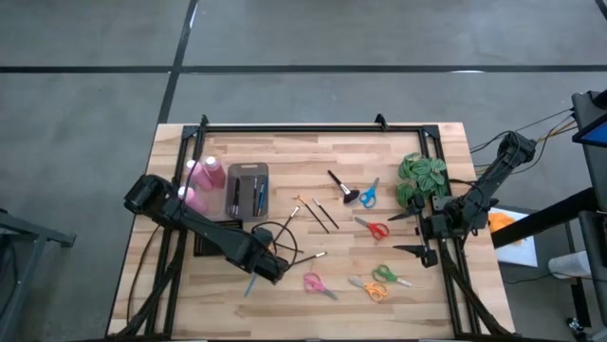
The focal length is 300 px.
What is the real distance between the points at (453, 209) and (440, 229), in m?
0.212
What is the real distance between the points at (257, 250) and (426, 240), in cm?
43.6
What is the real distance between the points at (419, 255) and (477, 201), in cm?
21.4
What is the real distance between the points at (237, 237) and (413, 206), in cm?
45.7
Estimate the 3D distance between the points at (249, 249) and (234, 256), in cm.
4.0
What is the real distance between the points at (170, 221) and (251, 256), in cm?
30.6
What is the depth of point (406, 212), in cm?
80.2
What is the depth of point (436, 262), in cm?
74.2
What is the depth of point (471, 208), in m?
0.721
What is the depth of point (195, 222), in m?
0.666
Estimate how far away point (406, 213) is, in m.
0.801
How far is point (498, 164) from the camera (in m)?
0.815
